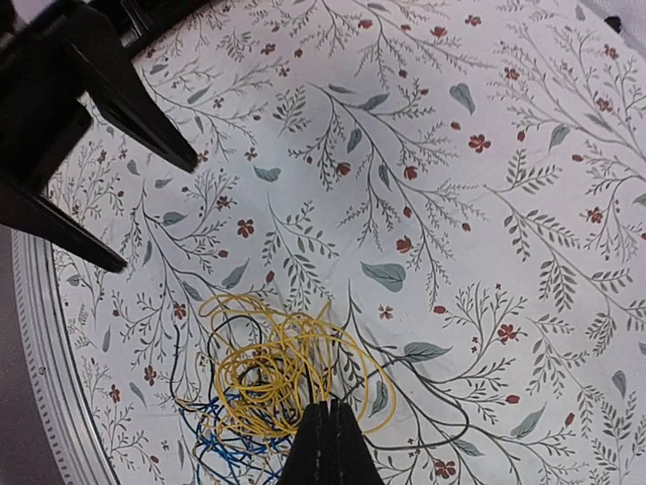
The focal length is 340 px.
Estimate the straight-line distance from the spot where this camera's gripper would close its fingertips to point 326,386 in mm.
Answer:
151

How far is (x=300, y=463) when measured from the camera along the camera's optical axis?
6.4 cm

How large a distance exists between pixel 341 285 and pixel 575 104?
25.1 cm

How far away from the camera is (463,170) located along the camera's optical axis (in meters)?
0.241

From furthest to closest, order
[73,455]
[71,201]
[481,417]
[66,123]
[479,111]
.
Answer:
[71,201] > [73,455] > [479,111] > [481,417] > [66,123]

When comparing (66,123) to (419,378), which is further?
(419,378)

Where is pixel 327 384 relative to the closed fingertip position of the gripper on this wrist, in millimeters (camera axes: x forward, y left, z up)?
(141, -1, -52)

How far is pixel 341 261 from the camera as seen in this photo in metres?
0.253

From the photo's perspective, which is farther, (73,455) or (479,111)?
(73,455)

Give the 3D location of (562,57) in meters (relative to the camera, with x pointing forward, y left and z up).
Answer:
(0.233, -0.220, 0.169)

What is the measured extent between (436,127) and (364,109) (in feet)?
0.205

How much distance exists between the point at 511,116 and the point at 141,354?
0.391 m

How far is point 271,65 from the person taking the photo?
1.045 ft

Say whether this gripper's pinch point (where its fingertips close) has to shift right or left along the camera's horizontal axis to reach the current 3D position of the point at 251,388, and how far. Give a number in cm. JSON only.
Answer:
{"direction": "left", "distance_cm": 5.4}

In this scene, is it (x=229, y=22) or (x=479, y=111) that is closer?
(x=479, y=111)

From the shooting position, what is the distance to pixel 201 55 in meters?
0.357

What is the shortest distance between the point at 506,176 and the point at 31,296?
0.578 meters

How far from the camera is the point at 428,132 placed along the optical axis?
0.255 m

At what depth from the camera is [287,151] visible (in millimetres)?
288

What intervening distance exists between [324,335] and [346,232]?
0.078m

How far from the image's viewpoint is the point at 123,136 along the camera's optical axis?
0.365 meters

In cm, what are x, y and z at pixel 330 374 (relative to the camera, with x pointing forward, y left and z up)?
(23.6, -0.4, -9.7)

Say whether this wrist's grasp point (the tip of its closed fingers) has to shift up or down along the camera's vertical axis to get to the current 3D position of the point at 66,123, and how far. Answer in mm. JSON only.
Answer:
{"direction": "up", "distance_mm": 108}

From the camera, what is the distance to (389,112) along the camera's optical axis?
26.9 centimetres

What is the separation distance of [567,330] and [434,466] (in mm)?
134

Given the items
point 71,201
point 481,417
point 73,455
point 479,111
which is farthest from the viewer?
point 71,201

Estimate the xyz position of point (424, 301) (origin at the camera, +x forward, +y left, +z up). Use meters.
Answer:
(0.230, -0.069, -0.042)
